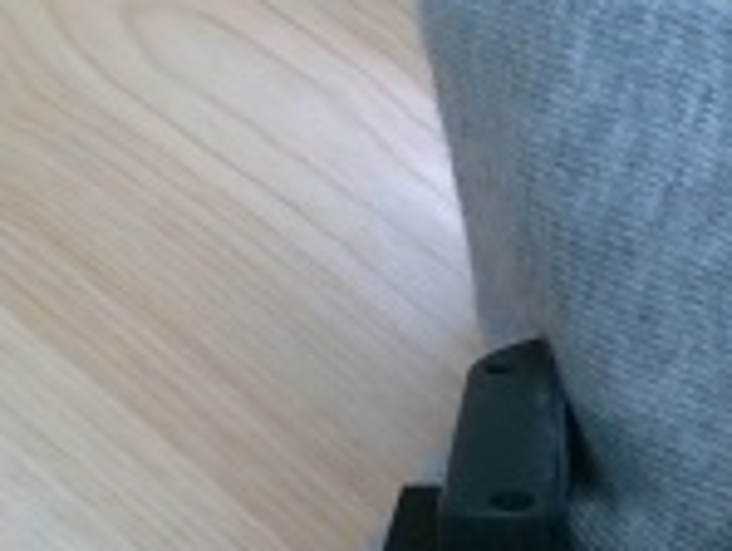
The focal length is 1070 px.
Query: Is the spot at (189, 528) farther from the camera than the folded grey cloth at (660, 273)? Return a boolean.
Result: true
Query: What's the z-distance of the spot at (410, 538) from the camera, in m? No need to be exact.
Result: 0.09
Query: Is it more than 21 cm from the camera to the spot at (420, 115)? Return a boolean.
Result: false
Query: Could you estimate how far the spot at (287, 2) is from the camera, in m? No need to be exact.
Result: 0.17
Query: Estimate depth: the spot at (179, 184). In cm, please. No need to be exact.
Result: 16
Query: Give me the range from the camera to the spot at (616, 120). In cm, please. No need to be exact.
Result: 8
